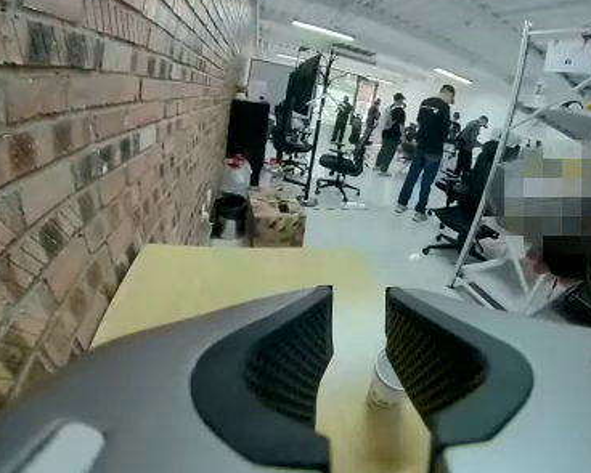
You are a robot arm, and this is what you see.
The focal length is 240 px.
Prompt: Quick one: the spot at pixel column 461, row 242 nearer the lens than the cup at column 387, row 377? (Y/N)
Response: N

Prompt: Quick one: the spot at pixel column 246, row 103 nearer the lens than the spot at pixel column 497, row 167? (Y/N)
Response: N

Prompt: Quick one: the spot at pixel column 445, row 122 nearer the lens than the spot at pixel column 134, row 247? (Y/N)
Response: N

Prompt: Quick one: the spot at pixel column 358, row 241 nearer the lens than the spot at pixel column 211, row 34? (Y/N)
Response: N

